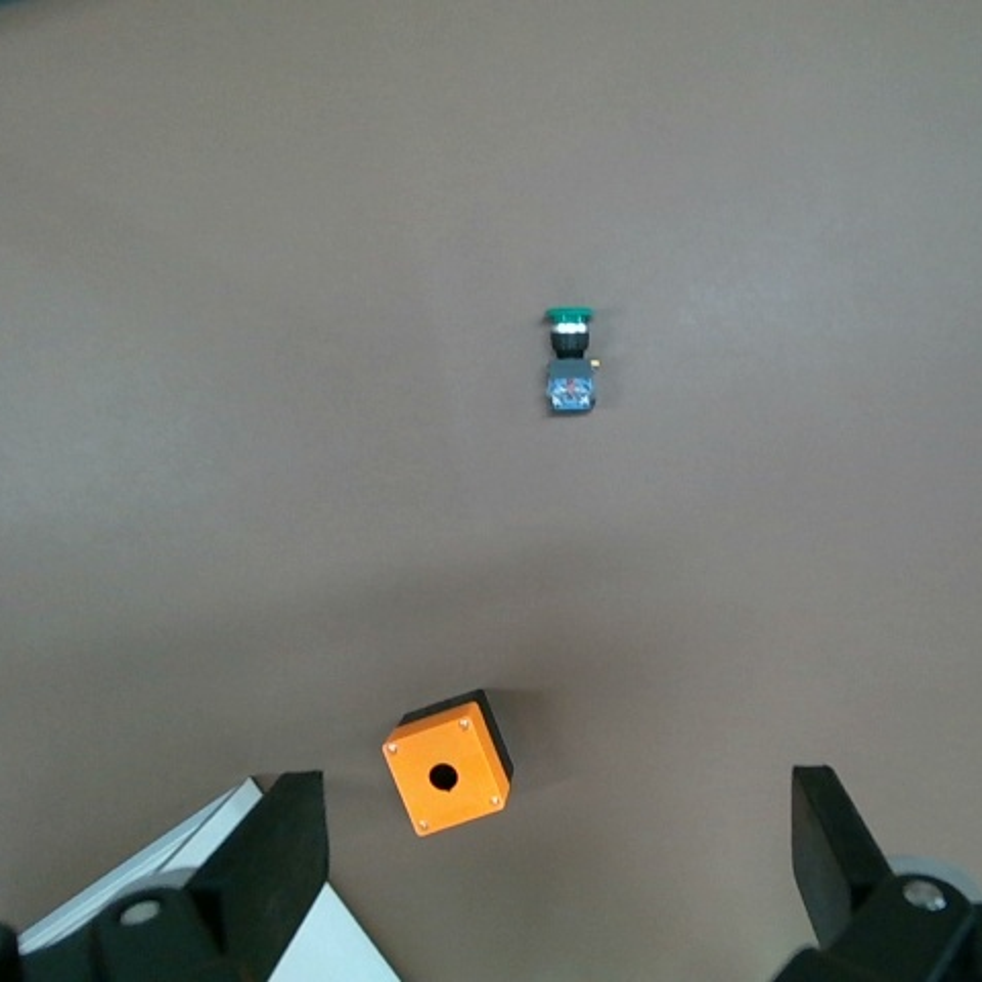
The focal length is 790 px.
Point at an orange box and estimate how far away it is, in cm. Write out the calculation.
Location: (447, 755)
Opposite edges: (397, 784), (502, 744)
Size in the image = √((502 - 397)² + (784 - 744)²) = 112 px
Real size ≈ 8.4 cm
Distance = focal length · real size / size in the image = 790 · 8.4 / 112 = 59.2 cm
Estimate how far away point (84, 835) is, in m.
0.68
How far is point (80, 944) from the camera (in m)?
0.10
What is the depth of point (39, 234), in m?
0.62
